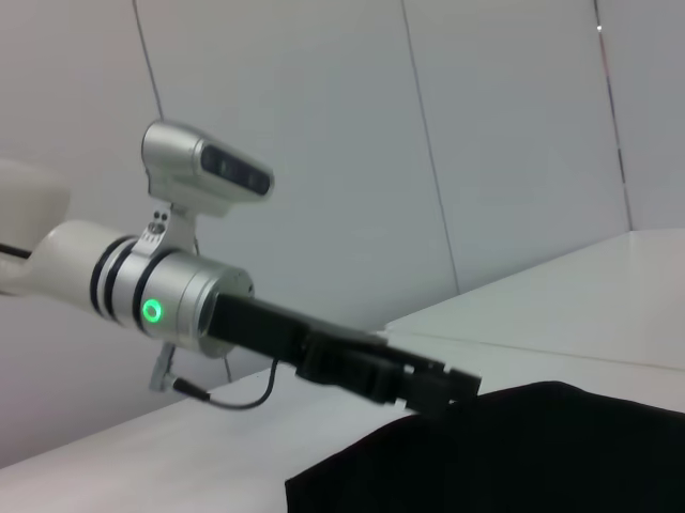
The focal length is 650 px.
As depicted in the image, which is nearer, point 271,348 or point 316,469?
point 271,348

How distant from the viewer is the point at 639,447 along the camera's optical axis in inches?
16.61

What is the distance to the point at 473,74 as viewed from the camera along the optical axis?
1.039m

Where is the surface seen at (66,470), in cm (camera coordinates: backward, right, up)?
(-62.8, -27.1, -20.4)

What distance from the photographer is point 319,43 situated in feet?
3.018

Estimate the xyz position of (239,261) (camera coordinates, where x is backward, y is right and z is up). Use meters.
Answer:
(-0.874, -0.148, -0.003)

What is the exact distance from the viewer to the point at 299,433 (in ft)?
1.922

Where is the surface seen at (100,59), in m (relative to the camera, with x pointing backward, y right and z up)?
(-0.789, -0.300, 0.241)

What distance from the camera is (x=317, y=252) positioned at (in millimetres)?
925

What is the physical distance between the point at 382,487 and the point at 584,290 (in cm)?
52.9

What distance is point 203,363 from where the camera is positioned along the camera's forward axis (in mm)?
847

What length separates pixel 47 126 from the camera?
766 mm

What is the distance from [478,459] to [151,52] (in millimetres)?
635

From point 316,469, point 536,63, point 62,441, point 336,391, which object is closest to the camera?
point 316,469

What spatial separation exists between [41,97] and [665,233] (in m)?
0.968

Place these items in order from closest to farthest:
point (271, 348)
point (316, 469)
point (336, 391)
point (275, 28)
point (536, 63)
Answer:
point (271, 348), point (316, 469), point (336, 391), point (275, 28), point (536, 63)

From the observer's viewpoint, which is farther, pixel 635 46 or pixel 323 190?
pixel 635 46

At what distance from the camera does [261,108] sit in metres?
0.883

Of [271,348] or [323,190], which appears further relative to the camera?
[323,190]

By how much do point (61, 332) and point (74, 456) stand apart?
0.551 feet

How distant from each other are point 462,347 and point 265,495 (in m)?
0.324

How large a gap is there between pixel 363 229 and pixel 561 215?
387mm

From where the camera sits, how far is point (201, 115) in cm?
84.7
